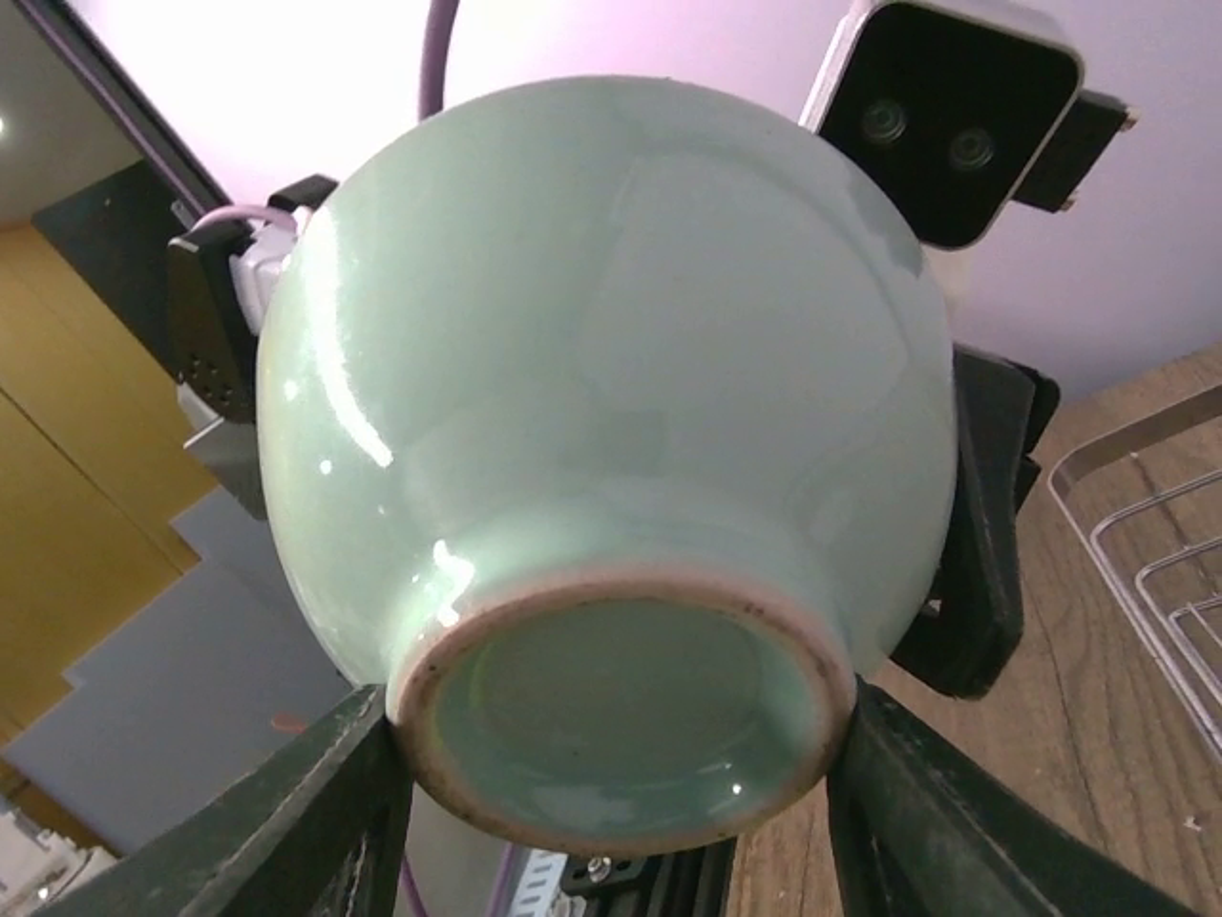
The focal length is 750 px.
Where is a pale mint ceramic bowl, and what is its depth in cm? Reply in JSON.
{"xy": [608, 396], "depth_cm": 8.1}
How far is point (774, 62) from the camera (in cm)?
56.4
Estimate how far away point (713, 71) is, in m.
0.577
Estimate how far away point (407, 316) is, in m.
0.089
